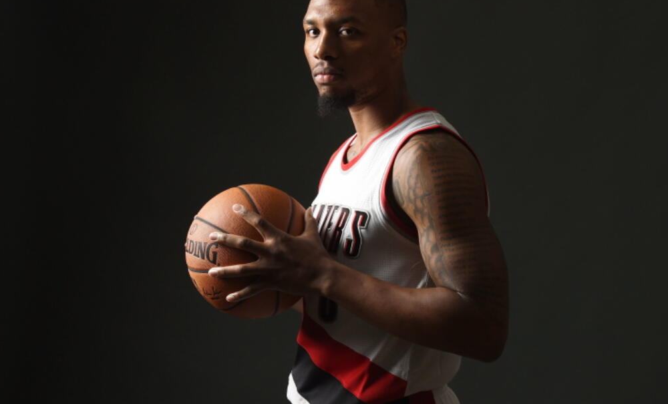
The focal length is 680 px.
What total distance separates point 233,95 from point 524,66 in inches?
50.4

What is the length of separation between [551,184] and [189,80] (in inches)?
65.2

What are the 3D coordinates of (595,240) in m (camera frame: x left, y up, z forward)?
(-1.10, -0.16, 2.85)

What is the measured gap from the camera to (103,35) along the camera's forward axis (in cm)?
308

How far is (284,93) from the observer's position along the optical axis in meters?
3.07

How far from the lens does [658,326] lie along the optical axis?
2.83 metres

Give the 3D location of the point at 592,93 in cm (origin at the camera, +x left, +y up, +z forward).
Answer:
(-109, 46, 286)

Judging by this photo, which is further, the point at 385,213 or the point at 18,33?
the point at 18,33

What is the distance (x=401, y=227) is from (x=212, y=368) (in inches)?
78.3

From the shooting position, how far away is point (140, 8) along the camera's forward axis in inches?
122

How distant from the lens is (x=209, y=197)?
3.07 metres

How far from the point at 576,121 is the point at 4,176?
2494 millimetres

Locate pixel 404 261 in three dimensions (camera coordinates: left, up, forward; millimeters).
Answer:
(-143, -121, 1387)

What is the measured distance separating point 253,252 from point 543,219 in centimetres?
189

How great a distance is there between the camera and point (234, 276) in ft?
4.28

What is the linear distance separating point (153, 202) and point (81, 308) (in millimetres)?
584

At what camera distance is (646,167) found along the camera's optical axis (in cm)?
284

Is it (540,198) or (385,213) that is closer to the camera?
(385,213)

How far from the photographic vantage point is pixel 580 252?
2858 mm

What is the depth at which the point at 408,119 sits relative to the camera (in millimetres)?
1448
